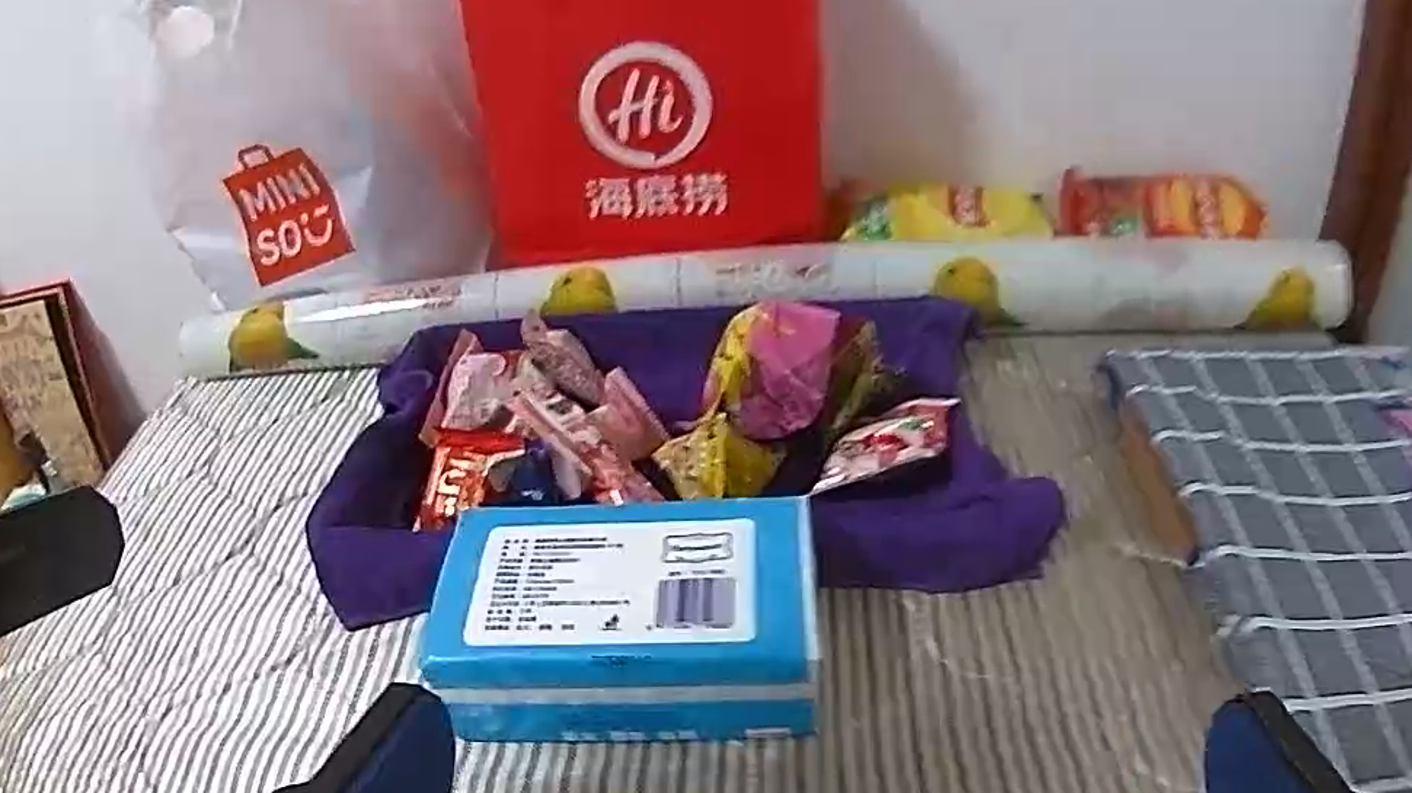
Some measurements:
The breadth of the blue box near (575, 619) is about 9.8 centimeters.
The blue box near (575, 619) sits 33.3 centimeters from the camera.
